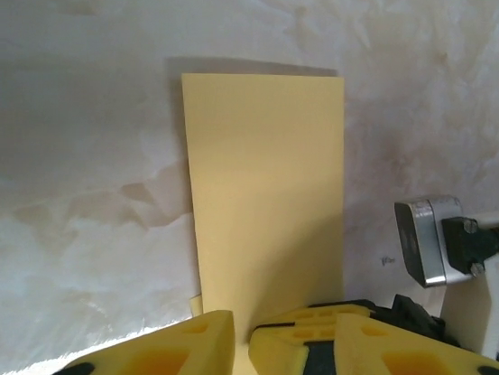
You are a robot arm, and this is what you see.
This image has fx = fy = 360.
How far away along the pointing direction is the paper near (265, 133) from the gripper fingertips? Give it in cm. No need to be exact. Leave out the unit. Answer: 11
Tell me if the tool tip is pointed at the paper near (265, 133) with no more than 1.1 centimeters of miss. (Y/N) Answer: N
